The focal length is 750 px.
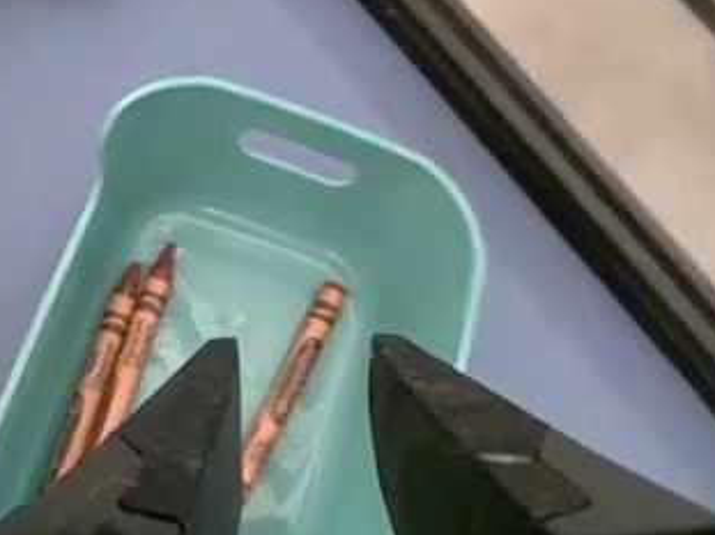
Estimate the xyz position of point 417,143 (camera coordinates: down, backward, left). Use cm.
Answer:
(-4.5, -27.9, -2.1)

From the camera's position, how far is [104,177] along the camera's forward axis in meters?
0.192

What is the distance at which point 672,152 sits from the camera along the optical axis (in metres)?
1.404

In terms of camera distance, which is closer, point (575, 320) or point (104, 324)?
point (104, 324)

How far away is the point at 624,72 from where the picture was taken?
1.435m

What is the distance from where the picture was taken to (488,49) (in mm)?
279

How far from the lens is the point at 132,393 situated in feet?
0.692

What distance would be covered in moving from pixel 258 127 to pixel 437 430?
0.460 feet

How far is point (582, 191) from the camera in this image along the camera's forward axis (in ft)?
0.890

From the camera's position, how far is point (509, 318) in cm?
26.6

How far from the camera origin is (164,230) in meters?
0.232

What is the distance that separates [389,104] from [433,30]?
30 mm

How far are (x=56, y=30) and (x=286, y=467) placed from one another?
0.168m

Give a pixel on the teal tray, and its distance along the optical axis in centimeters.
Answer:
(419,237), 21.6 centimeters

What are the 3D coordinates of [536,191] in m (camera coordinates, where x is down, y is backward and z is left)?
(-0.027, -0.281, -0.062)

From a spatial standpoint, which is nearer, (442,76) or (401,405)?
(401,405)

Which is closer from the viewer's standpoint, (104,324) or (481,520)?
(481,520)

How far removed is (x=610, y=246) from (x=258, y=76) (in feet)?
0.443
